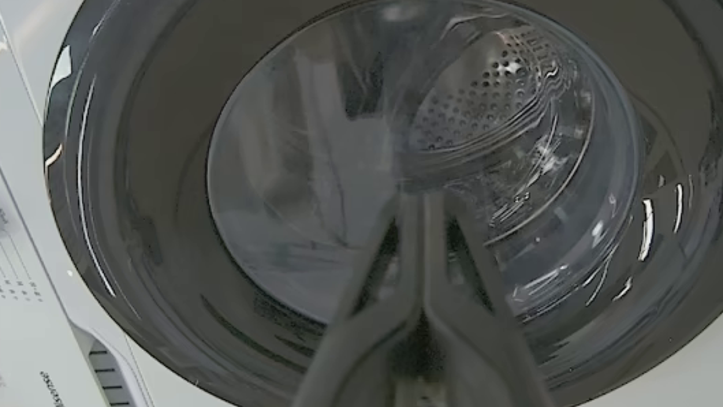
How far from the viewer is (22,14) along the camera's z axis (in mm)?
398

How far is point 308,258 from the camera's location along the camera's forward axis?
0.543 metres

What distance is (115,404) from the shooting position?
640 millimetres

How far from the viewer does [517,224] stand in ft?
1.714

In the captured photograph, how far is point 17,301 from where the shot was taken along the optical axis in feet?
1.851

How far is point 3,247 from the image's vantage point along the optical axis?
528 millimetres

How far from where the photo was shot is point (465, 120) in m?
0.475

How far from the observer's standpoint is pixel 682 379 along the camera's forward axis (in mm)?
582
